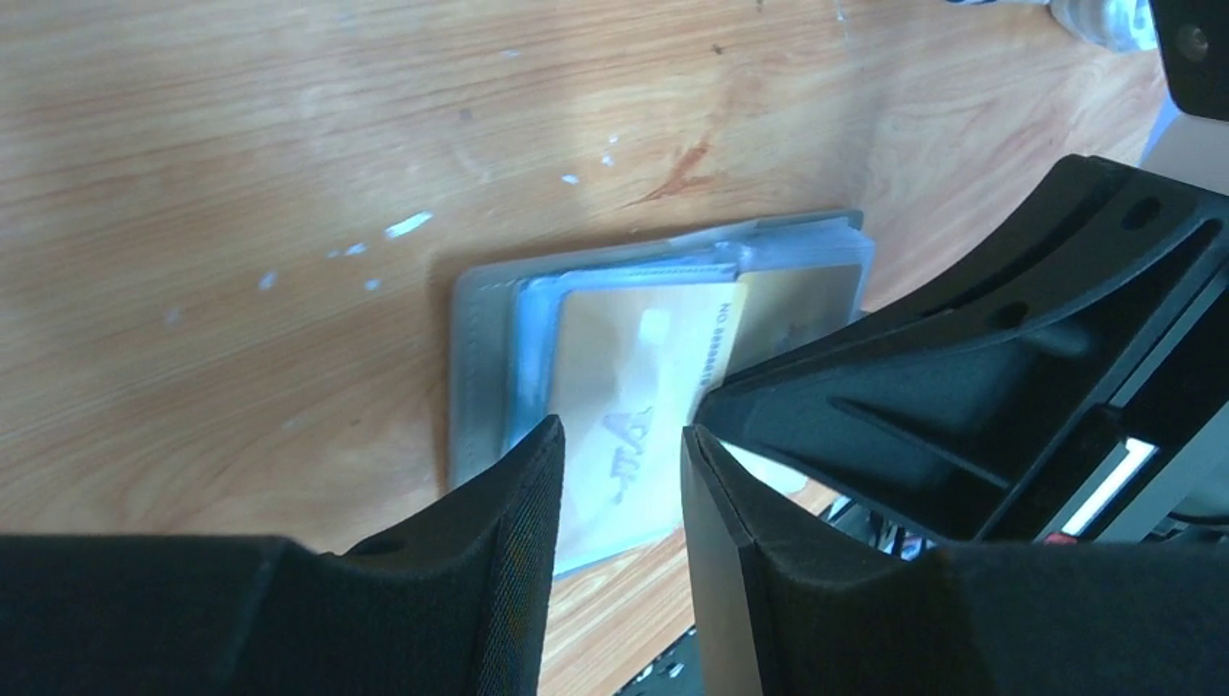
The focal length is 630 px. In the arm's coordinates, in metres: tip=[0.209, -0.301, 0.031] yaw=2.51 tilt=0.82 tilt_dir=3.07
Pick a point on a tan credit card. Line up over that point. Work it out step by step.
Tan credit card: pixel (647, 337)
Where the gripper would land: (592, 412)
Error right in the image ≈ 0.015 m
Error up in the image ≈ 0.017 m
Image right, in the arm's axes = (cos(yaw), sin(yaw)) = (cos(2.51), sin(2.51)) = (-0.807, 0.590)
Image up, in the arm's axes = (-sin(yaw), cos(yaw)) = (-0.590, -0.807)
Move = error right · image right + error up · image up = 0.015 · (-0.807, 0.590) + 0.017 · (-0.590, -0.807) = (-0.022, -0.005) m
Target = tip + move = (0.209, -0.301) + (-0.022, -0.005) = (0.187, -0.306) m
Distance to move = √((-0.022)² + (-0.005)²) = 0.023 m
Lined up before the move (within 0.02 m)? 0.023 ≥ 0.02, so no
